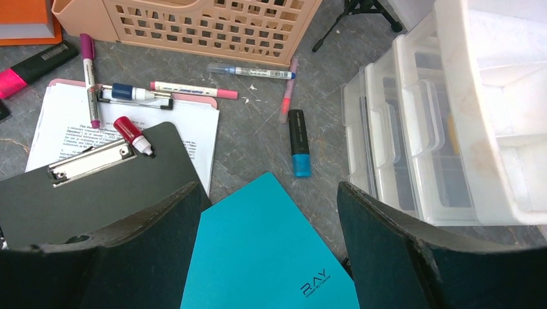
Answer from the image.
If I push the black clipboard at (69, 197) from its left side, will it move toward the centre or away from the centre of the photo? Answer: Toward the centre.
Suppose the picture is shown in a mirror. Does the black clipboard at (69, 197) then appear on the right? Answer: Yes.
